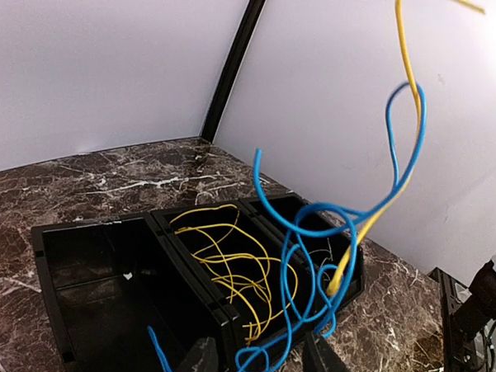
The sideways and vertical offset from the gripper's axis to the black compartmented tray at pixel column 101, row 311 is 150mm left and 107mm down.
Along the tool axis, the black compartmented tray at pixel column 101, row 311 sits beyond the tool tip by 105mm.
